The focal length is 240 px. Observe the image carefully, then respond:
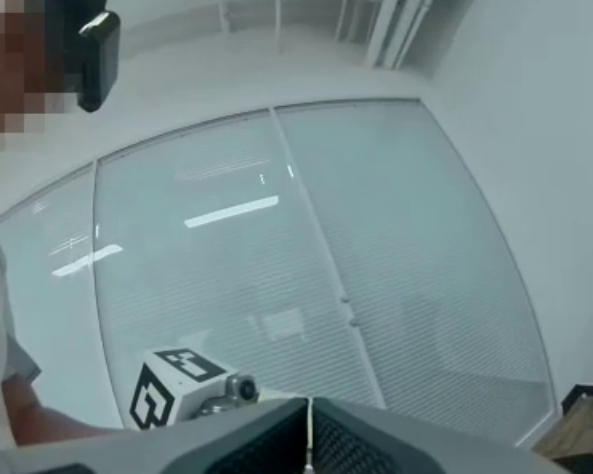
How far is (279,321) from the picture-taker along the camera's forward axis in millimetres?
957

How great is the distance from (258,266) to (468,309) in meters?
1.042

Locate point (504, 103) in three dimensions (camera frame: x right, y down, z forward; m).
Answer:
(1.258, -0.913, 1.168)

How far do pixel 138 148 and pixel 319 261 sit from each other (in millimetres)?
1283

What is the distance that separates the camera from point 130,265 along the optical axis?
104.4 cm

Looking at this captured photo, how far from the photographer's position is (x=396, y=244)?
112.0 centimetres

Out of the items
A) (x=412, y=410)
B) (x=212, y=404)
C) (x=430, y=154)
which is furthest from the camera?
(x=430, y=154)

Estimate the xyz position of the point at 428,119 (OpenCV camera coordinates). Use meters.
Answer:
(0.911, -0.873, 1.551)

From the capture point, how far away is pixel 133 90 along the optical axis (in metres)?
1.603

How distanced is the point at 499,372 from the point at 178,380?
4.667 ft

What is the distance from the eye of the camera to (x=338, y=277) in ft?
3.387

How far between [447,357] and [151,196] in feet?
5.492

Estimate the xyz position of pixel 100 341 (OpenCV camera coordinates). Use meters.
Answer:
(-0.902, 0.428, 0.870)

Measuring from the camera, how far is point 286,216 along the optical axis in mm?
1160

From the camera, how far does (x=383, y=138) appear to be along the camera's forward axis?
1420 millimetres

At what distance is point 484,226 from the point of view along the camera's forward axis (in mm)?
1197

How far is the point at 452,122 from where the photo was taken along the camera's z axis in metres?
1.540

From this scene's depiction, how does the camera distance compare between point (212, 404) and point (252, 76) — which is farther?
point (252, 76)

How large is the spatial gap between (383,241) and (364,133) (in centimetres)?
71.6

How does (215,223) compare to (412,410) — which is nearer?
(412,410)

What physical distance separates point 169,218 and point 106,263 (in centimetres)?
38.7

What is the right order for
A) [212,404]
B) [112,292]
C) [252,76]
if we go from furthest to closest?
1. [252,76]
2. [112,292]
3. [212,404]

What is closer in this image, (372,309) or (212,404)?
(212,404)
